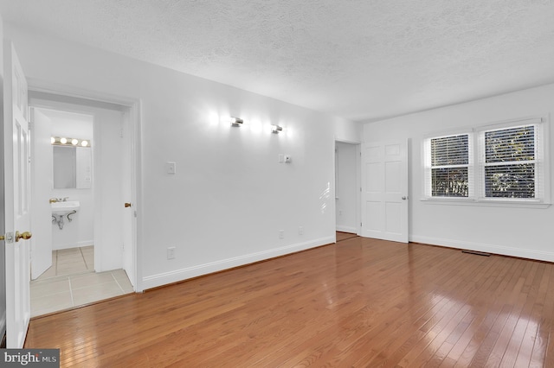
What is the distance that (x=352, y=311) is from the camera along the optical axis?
8.42 feet

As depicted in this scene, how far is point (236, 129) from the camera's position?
156 inches

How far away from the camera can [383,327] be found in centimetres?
226

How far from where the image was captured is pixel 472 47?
9.32ft

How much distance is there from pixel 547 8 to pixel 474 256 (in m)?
3.53

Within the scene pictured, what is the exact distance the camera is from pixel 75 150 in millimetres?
5543

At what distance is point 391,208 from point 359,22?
163 inches

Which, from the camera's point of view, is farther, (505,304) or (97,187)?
(97,187)

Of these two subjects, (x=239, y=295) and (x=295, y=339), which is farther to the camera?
(x=239, y=295)

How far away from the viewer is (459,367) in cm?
177

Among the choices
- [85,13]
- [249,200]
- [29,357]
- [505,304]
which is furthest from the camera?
[249,200]

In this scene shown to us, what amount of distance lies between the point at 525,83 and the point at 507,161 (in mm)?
1187

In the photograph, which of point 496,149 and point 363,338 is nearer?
point 363,338

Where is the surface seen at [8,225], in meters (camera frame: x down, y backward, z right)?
(0.25, -1.66, -1.62)

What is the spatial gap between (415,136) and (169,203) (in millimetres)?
4750

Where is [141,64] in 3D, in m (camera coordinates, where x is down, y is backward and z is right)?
(-1.35, -3.11, -1.53)

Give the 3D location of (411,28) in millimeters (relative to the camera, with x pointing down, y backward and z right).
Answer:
(-1415, -2510, 1226)

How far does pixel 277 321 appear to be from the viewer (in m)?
2.39

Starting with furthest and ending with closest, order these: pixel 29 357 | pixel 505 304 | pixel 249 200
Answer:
pixel 249 200 → pixel 505 304 → pixel 29 357

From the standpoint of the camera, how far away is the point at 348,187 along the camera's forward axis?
675cm

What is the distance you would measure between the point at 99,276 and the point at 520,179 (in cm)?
632

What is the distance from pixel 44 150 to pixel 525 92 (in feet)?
23.3

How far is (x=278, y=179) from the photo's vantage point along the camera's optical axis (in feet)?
14.8
